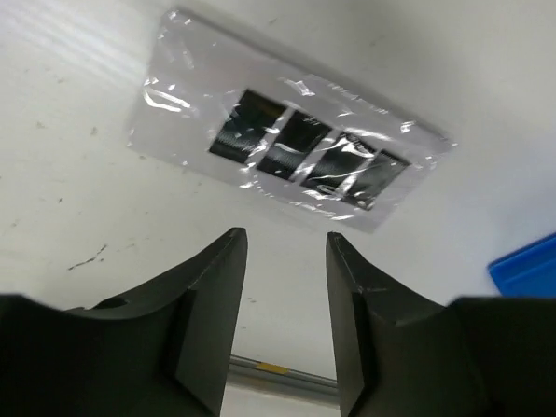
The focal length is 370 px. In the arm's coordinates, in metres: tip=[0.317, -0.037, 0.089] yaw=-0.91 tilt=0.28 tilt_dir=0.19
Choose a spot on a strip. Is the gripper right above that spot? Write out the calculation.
Strip: pixel (298, 146)
Going straight down, the gripper lands at: (271, 148)
Gap right in the image: about 0.016 m
Gap up in the image: about 0.001 m
Image right, in the arm's axes = (cos(yaw), sin(yaw)) = (cos(-0.91), sin(-0.91)) = (0.614, -0.790)
Image up, in the arm's axes = (-sin(yaw), cos(yaw)) = (0.790, 0.614)
Move = gap right * image right + gap up * image up = 0.016 * (0.614, -0.790) + 0.001 * (0.790, 0.614) = (0.011, -0.012) m
New position = tip + move = (0.317, -0.037) + (0.011, -0.012) = (0.328, -0.049) m
Length of the move = sqrt(0.011^2 + (-0.012)^2) = 0.016 m
Lined up (within 0.02 m)? 0.016 < 0.02, so yes
